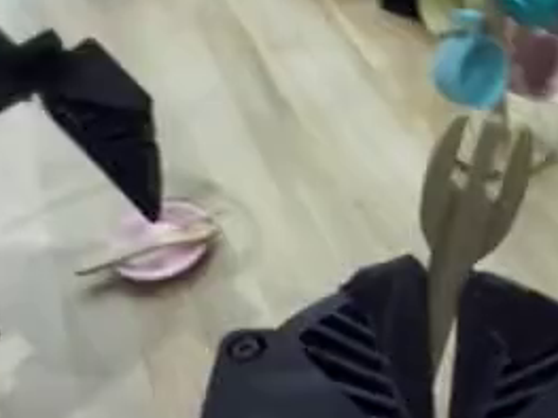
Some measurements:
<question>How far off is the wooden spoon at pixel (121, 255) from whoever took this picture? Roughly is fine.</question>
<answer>62 cm.</answer>
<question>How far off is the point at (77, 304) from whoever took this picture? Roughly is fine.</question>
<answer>61 cm.</answer>
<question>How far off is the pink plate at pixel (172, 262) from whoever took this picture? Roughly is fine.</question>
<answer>61 cm.</answer>
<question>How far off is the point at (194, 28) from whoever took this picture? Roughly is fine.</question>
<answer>85 cm.</answer>
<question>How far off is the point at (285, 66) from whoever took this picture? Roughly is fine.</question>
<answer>78 cm.</answer>
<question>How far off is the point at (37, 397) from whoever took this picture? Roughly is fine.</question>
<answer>56 cm.</answer>
